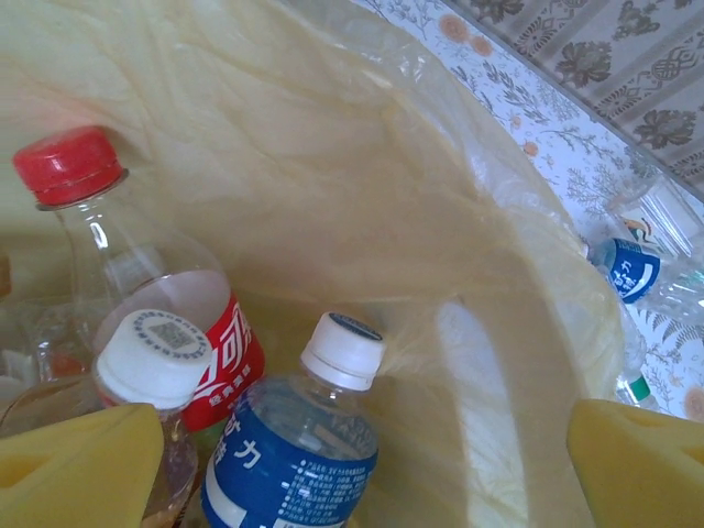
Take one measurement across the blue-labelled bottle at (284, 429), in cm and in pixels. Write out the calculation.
Actual size ~ 5.8 cm
Edges: (236, 407), (372, 471)
Apparent size = sqrt((372 - 236)**2 + (471 - 407)**2) = 150 px
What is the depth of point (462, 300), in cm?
12.3
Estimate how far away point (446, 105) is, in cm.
10.0
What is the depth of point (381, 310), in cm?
15.7
